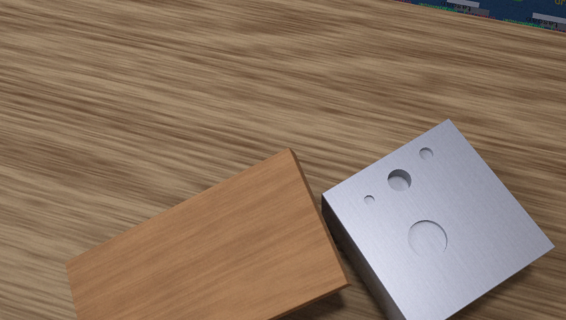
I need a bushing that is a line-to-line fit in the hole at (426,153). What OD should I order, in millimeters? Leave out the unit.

11

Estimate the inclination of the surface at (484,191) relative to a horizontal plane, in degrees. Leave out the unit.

0

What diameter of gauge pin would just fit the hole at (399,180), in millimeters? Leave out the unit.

18

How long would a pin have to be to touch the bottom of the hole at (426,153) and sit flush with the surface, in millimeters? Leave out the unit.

5

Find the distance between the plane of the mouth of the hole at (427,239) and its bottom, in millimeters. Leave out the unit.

4

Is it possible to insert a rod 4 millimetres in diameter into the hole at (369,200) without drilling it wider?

yep

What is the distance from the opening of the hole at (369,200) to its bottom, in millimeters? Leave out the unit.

4

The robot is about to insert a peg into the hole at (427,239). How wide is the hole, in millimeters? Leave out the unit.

28

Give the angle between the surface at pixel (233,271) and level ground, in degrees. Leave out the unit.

16

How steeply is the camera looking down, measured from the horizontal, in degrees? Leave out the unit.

67

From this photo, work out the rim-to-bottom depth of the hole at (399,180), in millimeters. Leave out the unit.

15

